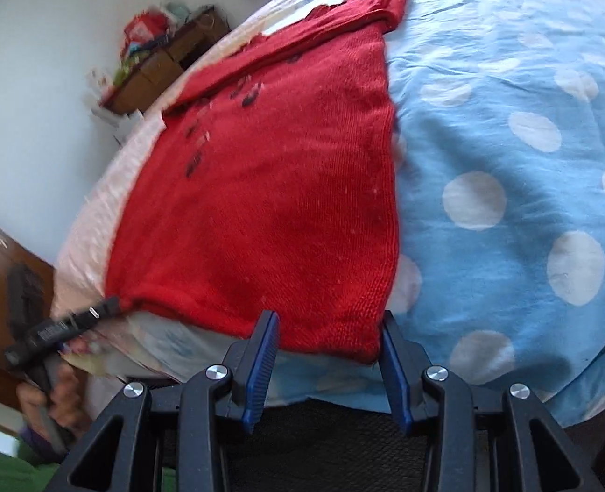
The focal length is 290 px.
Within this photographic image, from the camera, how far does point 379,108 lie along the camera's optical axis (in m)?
0.164

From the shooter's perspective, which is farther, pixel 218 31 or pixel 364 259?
pixel 218 31

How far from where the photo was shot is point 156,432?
63 mm

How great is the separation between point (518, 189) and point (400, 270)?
0.068 metres

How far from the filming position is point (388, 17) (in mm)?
227

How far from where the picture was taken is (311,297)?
0.135m

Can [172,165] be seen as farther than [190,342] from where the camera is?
Yes

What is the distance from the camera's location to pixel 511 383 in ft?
0.267

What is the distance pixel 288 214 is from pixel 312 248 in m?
0.027

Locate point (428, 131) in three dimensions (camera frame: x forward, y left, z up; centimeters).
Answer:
(14.1, -7.0, 6.5)

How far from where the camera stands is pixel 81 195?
1575mm

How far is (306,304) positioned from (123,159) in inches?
22.41

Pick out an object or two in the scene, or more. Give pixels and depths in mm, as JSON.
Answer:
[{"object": "blue dotted cover", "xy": [531, 155], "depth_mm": 101}, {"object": "wooden cabinet", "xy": [167, 57], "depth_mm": 1523}, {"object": "red knitted sweater", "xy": [265, 202], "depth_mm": 176}]

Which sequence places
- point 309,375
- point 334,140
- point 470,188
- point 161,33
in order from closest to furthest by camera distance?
point 470,188 → point 309,375 → point 334,140 → point 161,33

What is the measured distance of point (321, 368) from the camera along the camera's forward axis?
0.136 metres

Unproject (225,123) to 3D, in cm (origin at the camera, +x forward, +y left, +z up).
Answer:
(27.6, 8.3, 12.8)

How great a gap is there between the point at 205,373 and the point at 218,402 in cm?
1.0

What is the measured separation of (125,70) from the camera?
131.9 centimetres
